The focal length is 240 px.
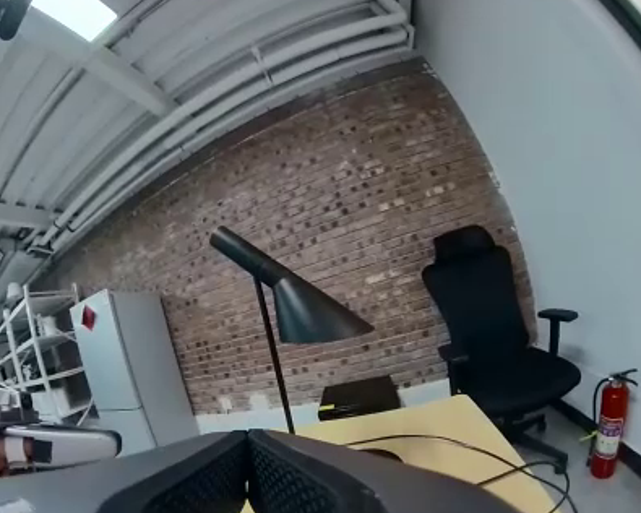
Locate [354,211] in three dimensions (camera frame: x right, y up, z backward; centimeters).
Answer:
(22.2, 28.9, -166.5)

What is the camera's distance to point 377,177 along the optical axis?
1.68 meters

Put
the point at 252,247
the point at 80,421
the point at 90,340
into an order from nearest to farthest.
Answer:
the point at 252,247, the point at 90,340, the point at 80,421

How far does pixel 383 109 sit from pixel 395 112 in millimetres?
80

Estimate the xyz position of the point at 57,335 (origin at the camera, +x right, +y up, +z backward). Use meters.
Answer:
(-2.628, -0.674, -1.475)

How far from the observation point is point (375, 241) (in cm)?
162.6

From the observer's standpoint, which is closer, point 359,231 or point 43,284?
point 359,231

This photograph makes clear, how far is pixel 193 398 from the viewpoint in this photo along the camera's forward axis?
1622mm

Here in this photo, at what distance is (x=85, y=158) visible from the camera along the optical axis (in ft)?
5.22

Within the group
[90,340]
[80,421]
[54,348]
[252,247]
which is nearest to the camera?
[252,247]

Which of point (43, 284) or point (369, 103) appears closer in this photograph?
point (369, 103)

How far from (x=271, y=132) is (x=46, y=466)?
2.08 m

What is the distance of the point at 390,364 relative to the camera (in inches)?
59.70

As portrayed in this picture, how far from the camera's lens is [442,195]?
1.62 meters

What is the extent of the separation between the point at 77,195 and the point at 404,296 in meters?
3.28

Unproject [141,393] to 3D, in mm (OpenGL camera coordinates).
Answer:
(-1136, -873, -1136)

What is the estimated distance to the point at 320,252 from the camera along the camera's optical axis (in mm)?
1657

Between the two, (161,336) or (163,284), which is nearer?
(161,336)

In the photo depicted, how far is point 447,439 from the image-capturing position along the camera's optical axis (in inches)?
15.70

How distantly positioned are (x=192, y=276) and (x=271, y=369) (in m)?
0.96

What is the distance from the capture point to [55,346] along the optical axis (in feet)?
6.13

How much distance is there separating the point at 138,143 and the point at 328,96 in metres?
1.43

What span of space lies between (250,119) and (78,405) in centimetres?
332.7
